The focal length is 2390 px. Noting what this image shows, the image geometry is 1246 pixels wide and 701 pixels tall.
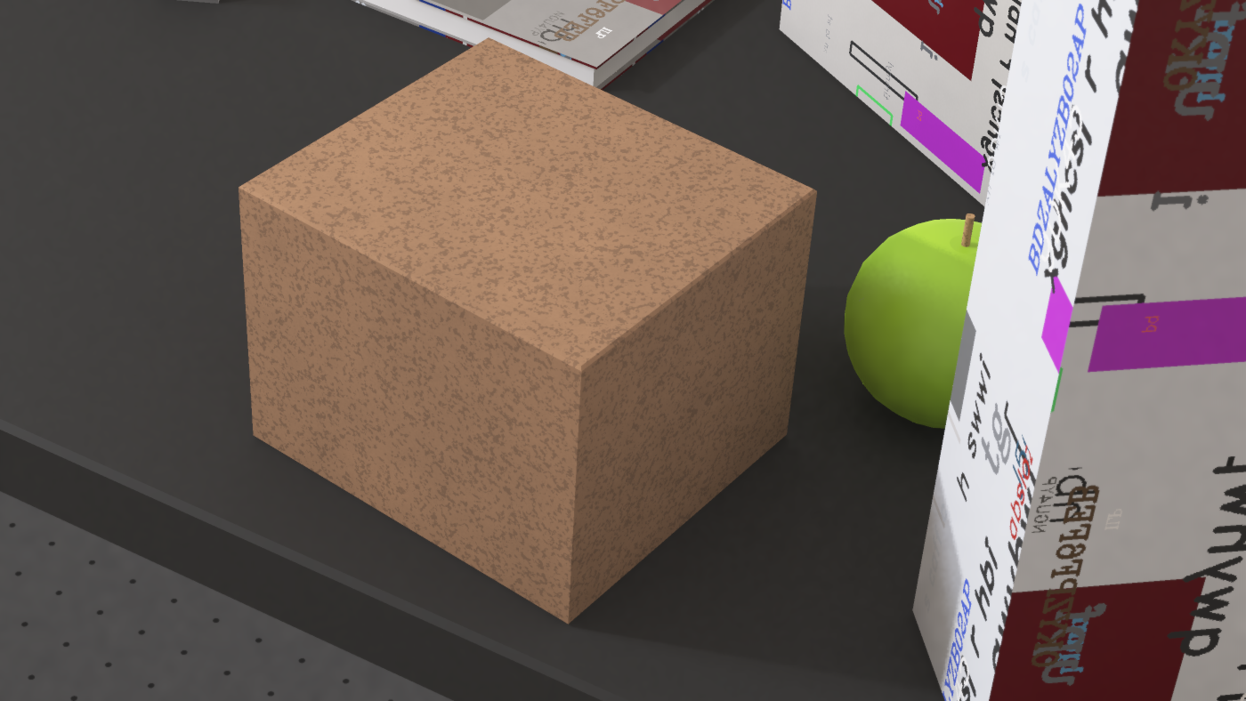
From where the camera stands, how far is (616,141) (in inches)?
26.18

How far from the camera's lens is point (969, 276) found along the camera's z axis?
67.9 centimetres

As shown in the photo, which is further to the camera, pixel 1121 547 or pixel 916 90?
pixel 916 90

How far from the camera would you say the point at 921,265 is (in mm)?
684

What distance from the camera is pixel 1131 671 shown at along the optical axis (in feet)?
1.939

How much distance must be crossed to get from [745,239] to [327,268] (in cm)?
11.1

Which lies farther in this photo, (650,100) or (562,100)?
(650,100)

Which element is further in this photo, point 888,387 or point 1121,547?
point 888,387

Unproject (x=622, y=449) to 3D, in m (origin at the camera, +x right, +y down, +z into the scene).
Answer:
(0.000, 0.026, 0.623)

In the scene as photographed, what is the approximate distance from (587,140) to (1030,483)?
0.179 metres

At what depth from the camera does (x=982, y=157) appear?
79.7 cm

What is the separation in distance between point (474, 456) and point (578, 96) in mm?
115

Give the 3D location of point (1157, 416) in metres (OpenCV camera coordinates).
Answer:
(0.120, 0.015, 0.537)

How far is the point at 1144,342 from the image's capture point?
1.714 feet

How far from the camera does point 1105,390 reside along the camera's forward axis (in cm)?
53.0

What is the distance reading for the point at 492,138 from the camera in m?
0.663

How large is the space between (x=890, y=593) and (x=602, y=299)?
0.123 meters

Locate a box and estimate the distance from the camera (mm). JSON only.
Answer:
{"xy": [524, 318], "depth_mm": 601}
